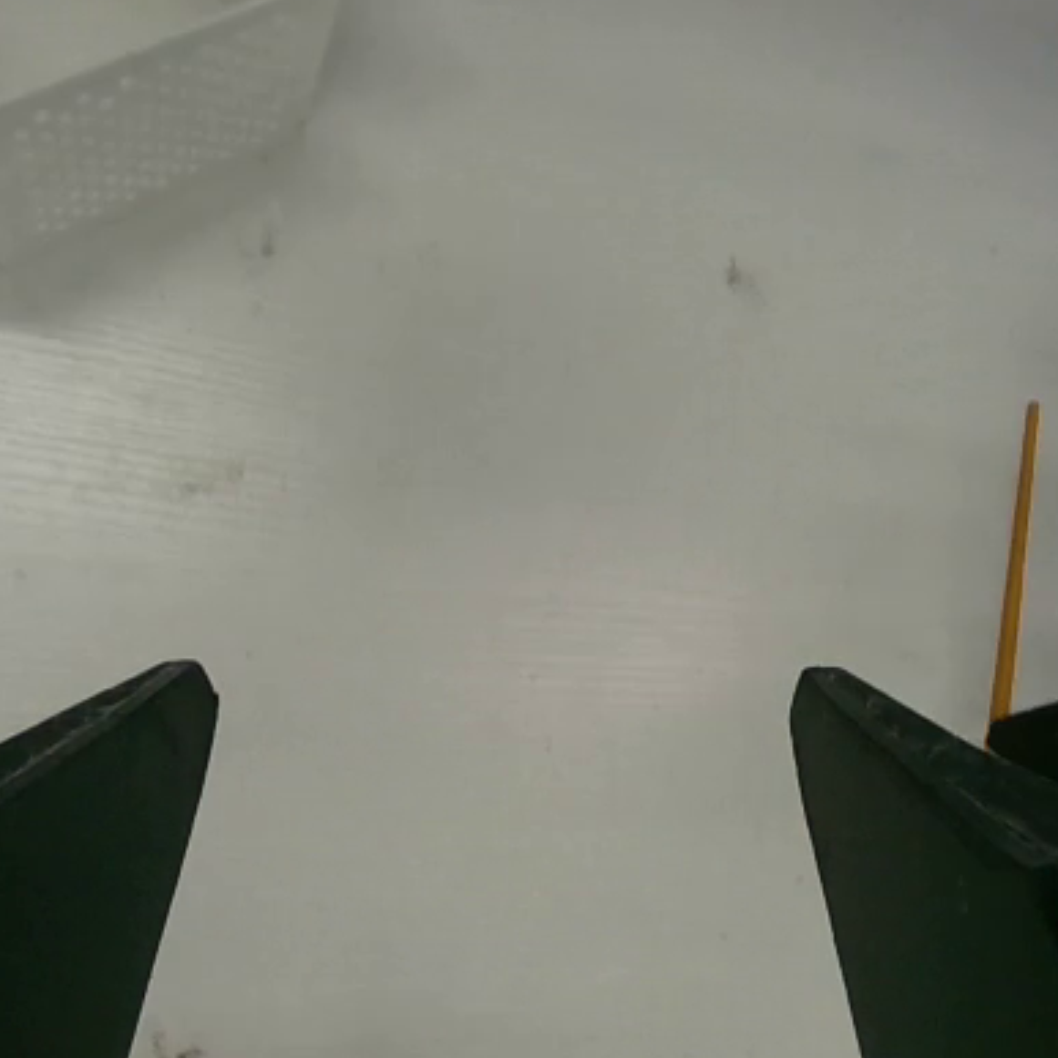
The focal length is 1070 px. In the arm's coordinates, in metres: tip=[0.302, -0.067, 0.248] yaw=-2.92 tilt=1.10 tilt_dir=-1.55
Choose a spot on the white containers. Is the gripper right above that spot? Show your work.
White containers: at (88, 83)
Where the gripper would land: (282, 726)
Offset right in the picture ≈ -0.070 m
Offset up in the picture ≈ 0.157 m
Picture right, in the arm's axes = (cos(yaw), sin(yaw)) = (cos(-2.92), sin(-2.92)) = (-0.976, -0.220)
Picture up, in the arm's axes = (-sin(yaw), cos(yaw)) = (0.220, -0.976)
Move = offset right × picture right + offset up × picture up = -0.070 × (-0.976, -0.220) + 0.157 × (0.220, -0.976) = (0.103, -0.138) m
New position = tip + move = (0.302, -0.067) + (0.103, -0.138) = (0.405, -0.205) m
Length of the move = √(0.103² + (-0.138)²) = 0.172 m
Lined up (within 0.02 m)? 0.172 ≥ 0.02, so no
